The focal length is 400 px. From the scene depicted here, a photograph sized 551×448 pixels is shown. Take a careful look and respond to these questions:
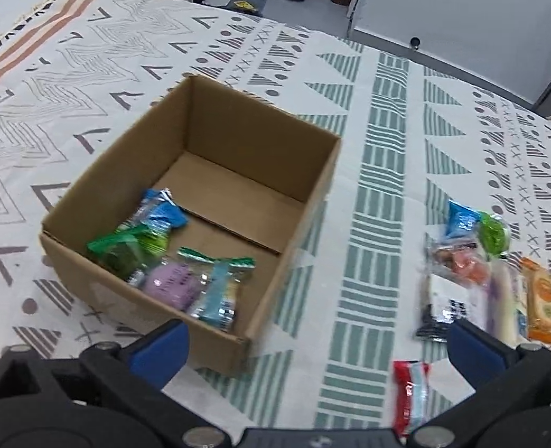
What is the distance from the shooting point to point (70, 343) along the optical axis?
0.280 metres

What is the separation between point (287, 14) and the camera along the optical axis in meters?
1.574

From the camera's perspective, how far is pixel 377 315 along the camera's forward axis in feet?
1.105

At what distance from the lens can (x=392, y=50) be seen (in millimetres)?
1483

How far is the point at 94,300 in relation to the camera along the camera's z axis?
10.01 inches

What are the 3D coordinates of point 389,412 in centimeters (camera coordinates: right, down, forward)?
(9.0, 15.5, 28.7)

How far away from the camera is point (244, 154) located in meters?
0.376

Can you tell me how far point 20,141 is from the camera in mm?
384

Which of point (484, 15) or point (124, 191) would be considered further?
point (484, 15)

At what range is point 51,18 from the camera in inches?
21.62

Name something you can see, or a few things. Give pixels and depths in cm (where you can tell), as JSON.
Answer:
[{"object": "small red wrapper", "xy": [410, 392], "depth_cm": 29.0}, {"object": "open cardboard box", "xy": [319, 173]}, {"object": "bedspread", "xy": [61, 51], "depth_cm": 49.9}]

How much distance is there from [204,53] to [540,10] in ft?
4.660

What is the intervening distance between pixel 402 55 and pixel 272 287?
1.551 metres

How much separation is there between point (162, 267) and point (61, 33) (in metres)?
0.511

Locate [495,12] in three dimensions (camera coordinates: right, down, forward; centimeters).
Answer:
(85.3, -85.8, 122.1)

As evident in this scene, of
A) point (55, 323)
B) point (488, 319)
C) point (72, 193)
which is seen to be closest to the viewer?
point (72, 193)

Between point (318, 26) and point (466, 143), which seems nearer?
point (466, 143)

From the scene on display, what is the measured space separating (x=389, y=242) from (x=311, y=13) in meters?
1.581
